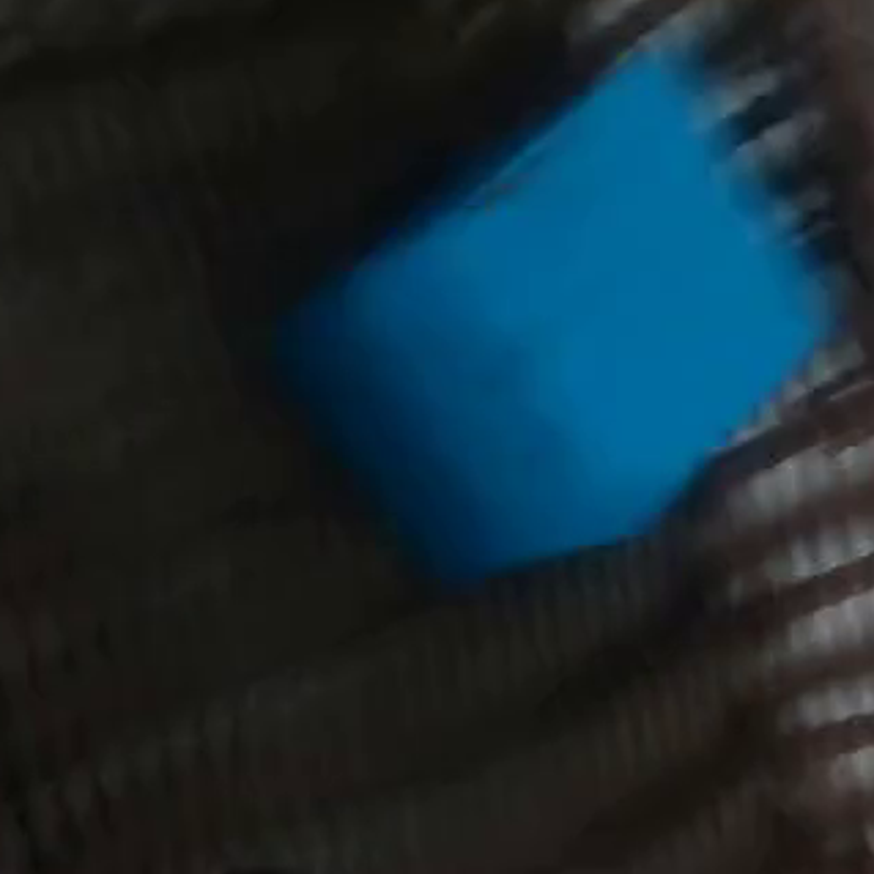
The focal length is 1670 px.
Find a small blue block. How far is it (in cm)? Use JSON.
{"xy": [538, 360], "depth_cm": 22.3}
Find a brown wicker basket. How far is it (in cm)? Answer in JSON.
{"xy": [757, 826], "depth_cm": 29.1}
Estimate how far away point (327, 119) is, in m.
0.28
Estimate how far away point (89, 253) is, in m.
0.26
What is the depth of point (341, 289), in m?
0.24
